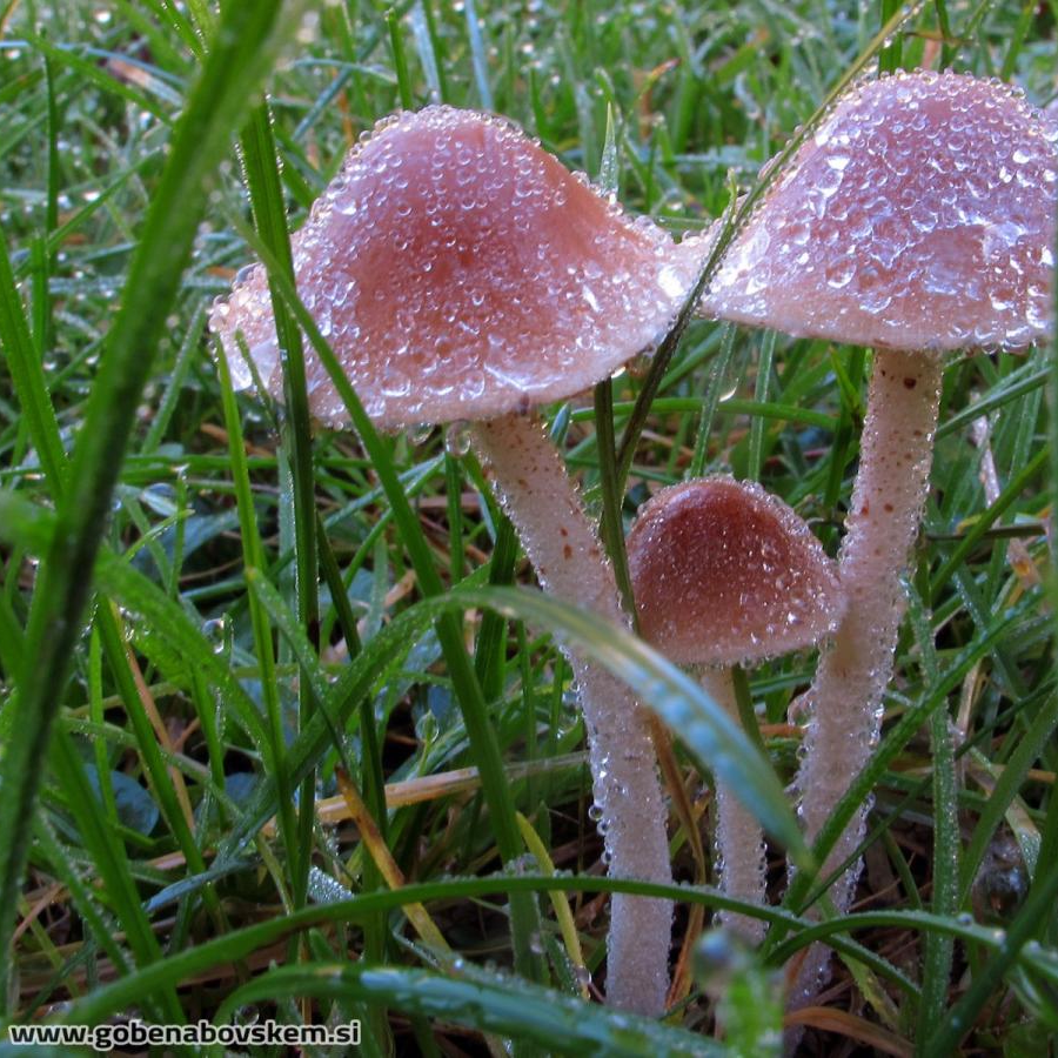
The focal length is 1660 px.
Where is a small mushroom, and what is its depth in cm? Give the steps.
Location: (924, 296)
Edges: (797, 1002), (952, 78)
Size in the image = √((952 − 797)² + (1002 − 78)²) = 937 px
Real size ≈ 6.2 cm
Distance = focal length × real size ÷ size in the image = 1660 × 6.2 ÷ 937 = 11.0 cm
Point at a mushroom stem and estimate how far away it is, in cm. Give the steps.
Location: (864, 605)
Edges: (797, 1000), (910, 357)
Size in the image = √((910 − 797)² + (1000 − 357)²) = 653 px
Real size ≈ 4.8 cm
Distance = focal length × real size ÷ size in the image = 1660 × 4.8 ÷ 653 = 12.2 cm
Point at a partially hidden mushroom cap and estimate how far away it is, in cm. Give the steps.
Location: (461, 275)
Edges: (215, 305), (698, 259)
Size in the image = √((698 − 215)² + (305 − 259)²) = 485 px
Real size ≈ 3.1 cm
Distance = focal length × real size ÷ size in the image = 1660 × 3.1 ÷ 485 = 10.6 cm
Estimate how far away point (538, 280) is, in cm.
10.5
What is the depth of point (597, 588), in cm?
11.5
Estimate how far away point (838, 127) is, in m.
0.113
